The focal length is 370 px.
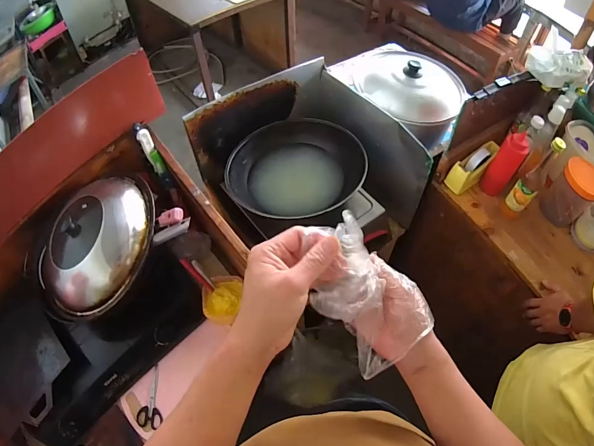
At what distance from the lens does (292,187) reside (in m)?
0.891

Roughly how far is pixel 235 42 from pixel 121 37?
1.214m

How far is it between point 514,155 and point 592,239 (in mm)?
334

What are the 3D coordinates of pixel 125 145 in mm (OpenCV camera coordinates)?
(-412, -198, 813)

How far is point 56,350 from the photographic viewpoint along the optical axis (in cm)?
65.7

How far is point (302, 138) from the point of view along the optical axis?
2.910 ft

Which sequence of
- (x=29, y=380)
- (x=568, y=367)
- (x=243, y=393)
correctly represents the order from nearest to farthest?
(x=243, y=393), (x=568, y=367), (x=29, y=380)

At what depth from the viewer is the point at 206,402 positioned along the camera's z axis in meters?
0.315

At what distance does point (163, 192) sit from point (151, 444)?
0.630 meters

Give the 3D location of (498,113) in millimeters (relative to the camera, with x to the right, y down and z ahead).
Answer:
(515, -312, 848)

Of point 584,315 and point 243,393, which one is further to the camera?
point 584,315

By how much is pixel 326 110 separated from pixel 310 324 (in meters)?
0.651

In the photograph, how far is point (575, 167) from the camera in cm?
74.8

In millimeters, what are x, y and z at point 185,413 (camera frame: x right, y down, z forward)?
(-113, 179, 314)

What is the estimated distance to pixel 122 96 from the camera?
74.4cm

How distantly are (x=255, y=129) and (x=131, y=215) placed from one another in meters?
0.380

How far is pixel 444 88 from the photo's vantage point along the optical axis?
3.180ft

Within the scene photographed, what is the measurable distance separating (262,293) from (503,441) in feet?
1.041

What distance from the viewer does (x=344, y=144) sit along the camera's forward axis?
868mm

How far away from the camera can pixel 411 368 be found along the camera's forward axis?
1.229 feet

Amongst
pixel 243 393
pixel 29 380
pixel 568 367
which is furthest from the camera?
pixel 29 380

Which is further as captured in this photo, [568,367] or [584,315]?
[584,315]
